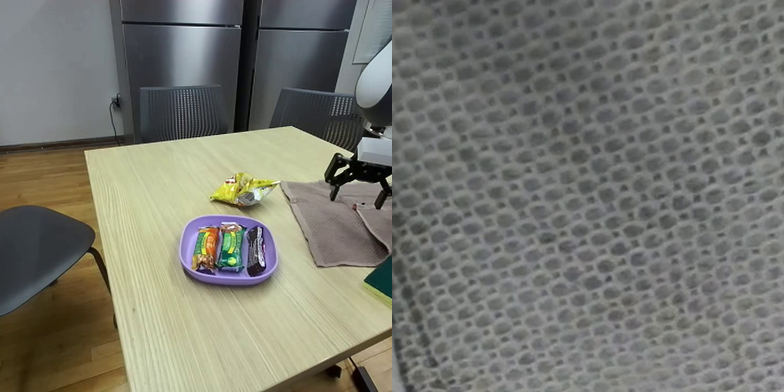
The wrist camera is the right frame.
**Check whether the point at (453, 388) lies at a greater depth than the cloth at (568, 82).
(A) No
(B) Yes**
B

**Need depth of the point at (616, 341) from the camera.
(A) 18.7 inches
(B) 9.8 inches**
B

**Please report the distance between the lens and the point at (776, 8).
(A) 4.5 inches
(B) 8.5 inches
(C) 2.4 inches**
B

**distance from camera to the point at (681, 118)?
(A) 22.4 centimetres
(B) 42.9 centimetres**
A

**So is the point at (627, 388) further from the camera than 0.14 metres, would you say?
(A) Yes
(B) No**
A

